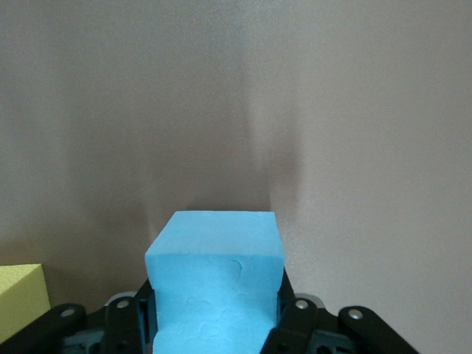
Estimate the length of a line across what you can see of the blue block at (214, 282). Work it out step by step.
Actual span: about 5.6 cm
Edge pixels: (150, 282), (280, 282)
Apparent span = 280 - 150 = 130 px
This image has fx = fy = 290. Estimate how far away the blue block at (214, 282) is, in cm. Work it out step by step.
Depth = focal length * actual span / apparent span = 290 * 5.6 / 130 = 12.5 cm
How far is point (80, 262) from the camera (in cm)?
19.0
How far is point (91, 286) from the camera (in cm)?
19.4
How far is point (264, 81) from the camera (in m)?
0.17
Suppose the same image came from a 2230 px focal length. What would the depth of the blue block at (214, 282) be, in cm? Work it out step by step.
Depth = focal length * actual span / apparent span = 2230 * 5.6 / 130 = 96.1 cm
